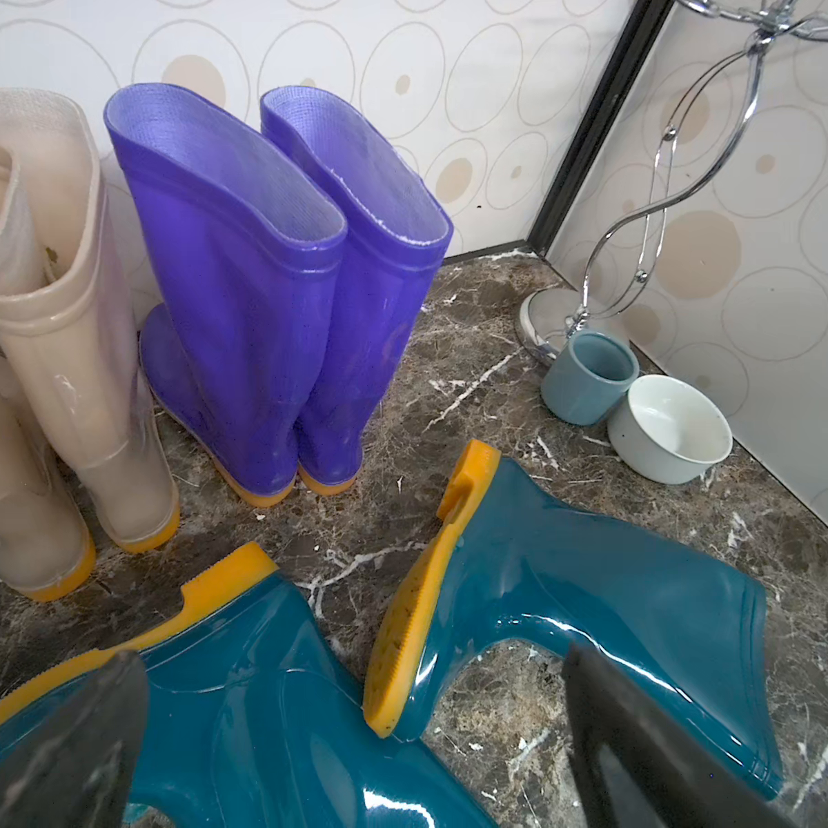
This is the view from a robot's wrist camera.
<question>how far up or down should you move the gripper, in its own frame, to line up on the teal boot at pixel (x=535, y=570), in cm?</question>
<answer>Down 17.8 cm.</answer>
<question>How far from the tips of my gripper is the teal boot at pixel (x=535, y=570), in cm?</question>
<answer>About 30.9 cm.</answer>
